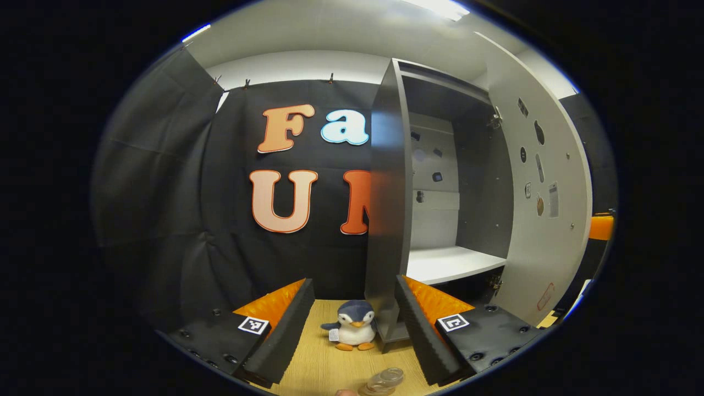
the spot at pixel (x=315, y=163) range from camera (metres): 0.752
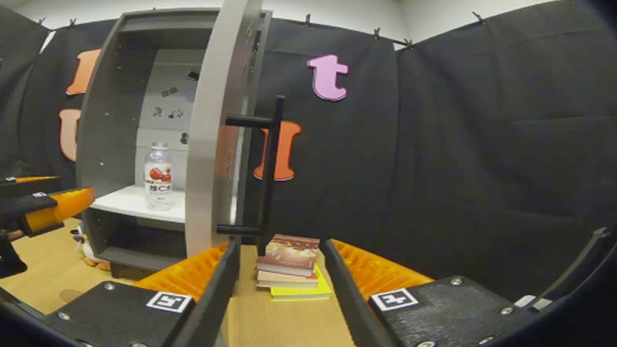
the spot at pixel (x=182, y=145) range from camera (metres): 0.753
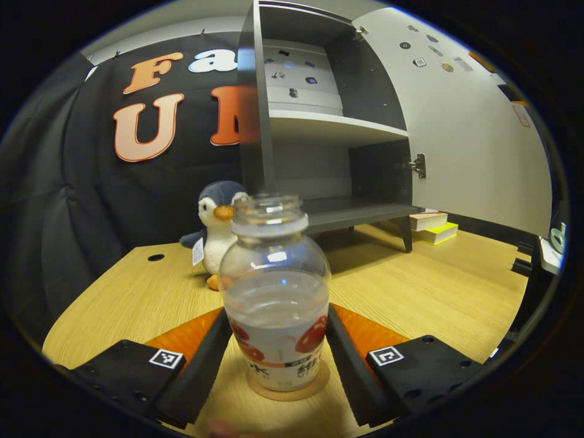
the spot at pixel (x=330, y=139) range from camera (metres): 0.440
